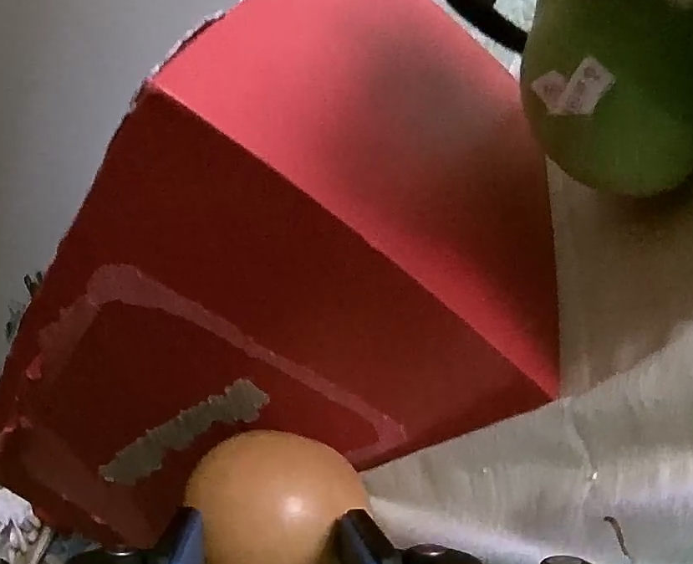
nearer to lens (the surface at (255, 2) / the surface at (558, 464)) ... the surface at (558, 464)
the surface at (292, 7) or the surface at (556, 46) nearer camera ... the surface at (556, 46)
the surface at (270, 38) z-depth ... 6.1 inches
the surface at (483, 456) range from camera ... 6.2 inches
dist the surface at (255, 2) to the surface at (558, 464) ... 5.6 inches
